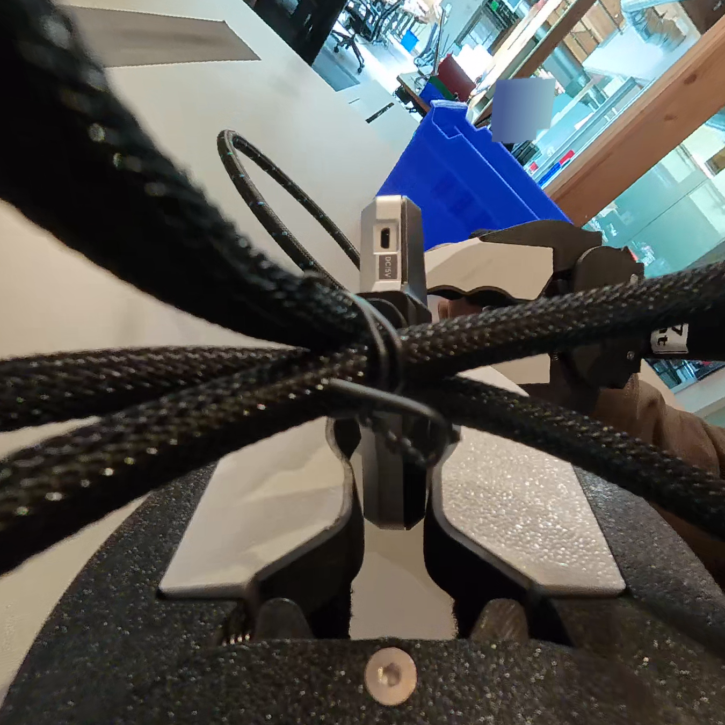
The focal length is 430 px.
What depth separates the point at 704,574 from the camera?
2.35 inches

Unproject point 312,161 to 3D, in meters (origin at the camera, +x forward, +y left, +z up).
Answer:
(0.404, 0.042, 0.180)

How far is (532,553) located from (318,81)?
631 mm

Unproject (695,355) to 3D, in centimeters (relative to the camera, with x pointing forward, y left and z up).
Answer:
(19.2, -15.6, 0.3)

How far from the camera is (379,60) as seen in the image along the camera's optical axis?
458.2cm

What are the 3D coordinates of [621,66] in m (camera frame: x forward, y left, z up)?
(4.898, -2.980, 3.367)

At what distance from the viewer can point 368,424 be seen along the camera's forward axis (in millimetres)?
71

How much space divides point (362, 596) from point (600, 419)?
0.254m

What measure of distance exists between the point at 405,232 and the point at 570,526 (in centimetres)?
9.6

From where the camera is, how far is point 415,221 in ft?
0.464

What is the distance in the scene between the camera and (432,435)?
73 mm

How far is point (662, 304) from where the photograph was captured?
0.062 metres

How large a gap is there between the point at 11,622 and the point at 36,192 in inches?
4.80

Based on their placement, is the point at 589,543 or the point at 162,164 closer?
the point at 162,164

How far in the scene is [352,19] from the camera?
193.26 inches

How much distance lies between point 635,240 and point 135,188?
4.854 metres

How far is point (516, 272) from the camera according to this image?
0.204 metres

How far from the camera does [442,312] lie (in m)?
0.250

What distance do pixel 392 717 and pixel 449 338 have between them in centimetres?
4.7
